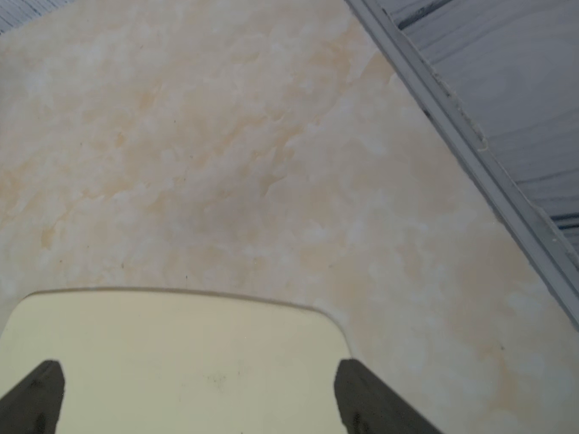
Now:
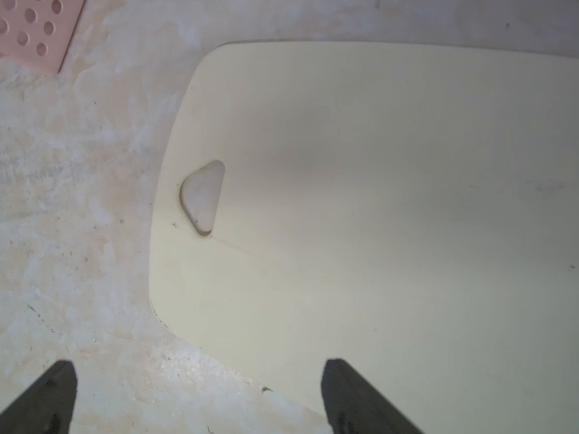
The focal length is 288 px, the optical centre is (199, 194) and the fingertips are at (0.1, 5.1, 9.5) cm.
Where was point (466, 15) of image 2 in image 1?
[167, 271]
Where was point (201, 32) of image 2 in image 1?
[17, 284]
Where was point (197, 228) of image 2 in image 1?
out of view
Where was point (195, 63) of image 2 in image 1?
[11, 308]
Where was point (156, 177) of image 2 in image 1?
out of view
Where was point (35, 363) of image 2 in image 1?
out of view
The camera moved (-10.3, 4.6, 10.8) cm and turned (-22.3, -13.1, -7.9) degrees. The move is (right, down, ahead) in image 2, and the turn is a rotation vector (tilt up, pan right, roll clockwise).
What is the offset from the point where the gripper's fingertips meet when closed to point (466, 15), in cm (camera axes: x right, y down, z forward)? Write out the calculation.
Same point in image 1: (167, 271)
Lens distortion: small
With the camera's turn undone = (167, 271) rotated by (22.3, 13.1, 7.9) degrees = (231, 156)
Disparity in x = 231 - 466 = -235 px
Pixels from centre = 231 - 199 = 32 px
Depth = (focal length × move right - pixels from centre × move ahead) / disparity = (288 × (-10.3) - 32 × 10.8) / (-235) = (-2966.4 - 345.6) / (-235) = -3312 / (-235) = 14.1 cm
Right of the camera ≈ 13.1 cm
Down from the camera ≈ -8.3 cm
Offset = (right, down, depth) - fingertips = (13.1, -8.3, 14.1) - (0.1, 5.1, 9.5) = (13.0, -13.4, 4.6) cm
Between the fingers? no
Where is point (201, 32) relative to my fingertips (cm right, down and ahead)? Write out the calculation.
Same point in image 1: (17, 284)
Lens distortion: small, but non-square pixels can throw off triangulation
Estimated depth ≈ 18.6 cm
Right of the camera ≈ 0.2 cm
Down from the camera ≈ -9.8 cm
Offset = (right, down, depth) - fingertips = (0.2, -9.8, 18.6) - (0.1, 5.1, 9.5) = (0.1, -14.9, 9.1) cm
Between the fingers? no
